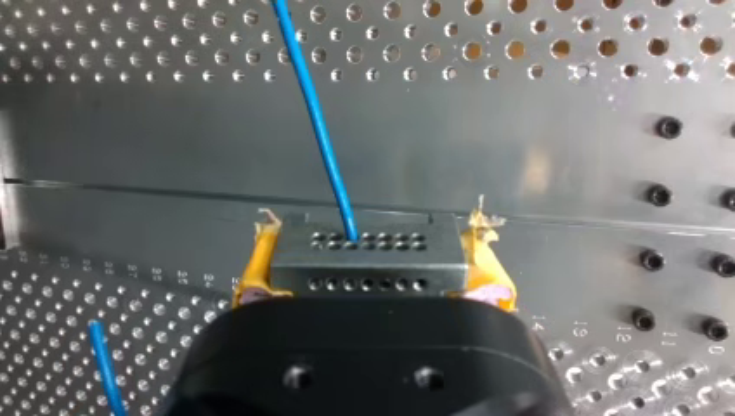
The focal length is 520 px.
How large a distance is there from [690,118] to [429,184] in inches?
4.74

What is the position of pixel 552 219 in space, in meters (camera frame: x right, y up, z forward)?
(0.092, -0.002, 0.255)

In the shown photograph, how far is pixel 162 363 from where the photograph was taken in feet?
1.19

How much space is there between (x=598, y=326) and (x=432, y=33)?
0.17 meters

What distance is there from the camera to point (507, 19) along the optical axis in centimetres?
24.3

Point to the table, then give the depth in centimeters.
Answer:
(555, 130), 24.6 centimeters

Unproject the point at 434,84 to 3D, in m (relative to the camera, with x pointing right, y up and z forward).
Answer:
(0.034, 0.065, 0.260)

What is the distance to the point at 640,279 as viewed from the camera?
24.8 cm

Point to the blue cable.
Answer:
[316,122]

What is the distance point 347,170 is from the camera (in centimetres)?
28.5

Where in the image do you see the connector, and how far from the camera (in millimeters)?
(364, 255), 114 millimeters

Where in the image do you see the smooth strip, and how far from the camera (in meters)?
[520,163], 0.255 meters

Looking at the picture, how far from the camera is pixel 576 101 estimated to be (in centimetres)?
24.1

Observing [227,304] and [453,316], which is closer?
[453,316]

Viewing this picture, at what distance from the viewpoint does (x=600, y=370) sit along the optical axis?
0.26m

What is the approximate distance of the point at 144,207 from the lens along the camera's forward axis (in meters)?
0.34

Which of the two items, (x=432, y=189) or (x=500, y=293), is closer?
(x=500, y=293)

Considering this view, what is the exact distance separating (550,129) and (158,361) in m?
0.29

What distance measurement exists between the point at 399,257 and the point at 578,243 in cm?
17.1

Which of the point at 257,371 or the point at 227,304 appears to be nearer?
the point at 257,371

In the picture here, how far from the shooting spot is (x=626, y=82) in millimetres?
233
